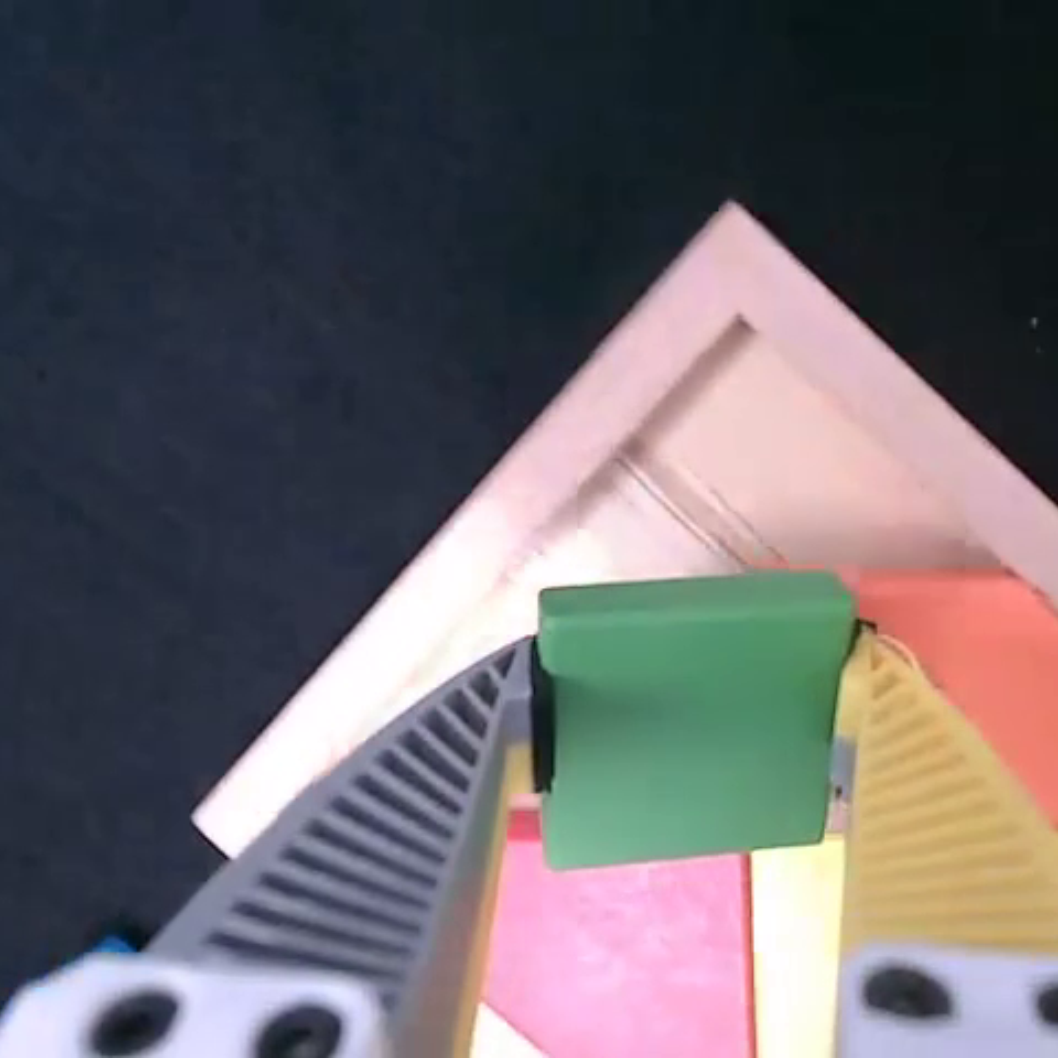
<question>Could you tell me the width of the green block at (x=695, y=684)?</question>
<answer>3.4cm</answer>
